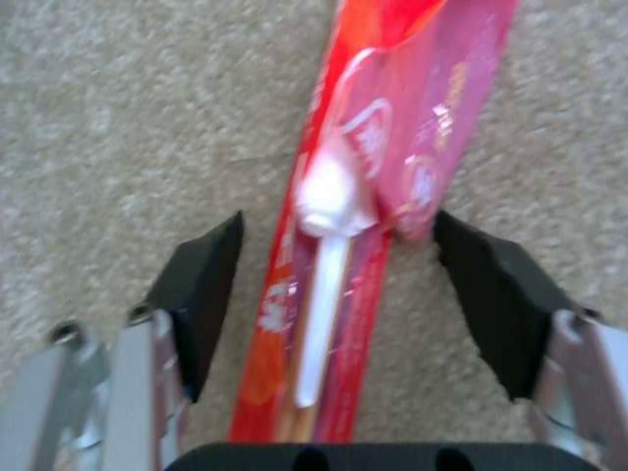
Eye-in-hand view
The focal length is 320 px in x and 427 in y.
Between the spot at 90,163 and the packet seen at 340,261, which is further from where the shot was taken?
spot at 90,163
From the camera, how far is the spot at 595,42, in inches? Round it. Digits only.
5
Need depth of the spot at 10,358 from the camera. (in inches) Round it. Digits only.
5
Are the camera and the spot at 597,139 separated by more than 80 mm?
Yes.
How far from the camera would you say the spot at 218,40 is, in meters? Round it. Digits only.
0.14
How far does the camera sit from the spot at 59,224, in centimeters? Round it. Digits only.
14
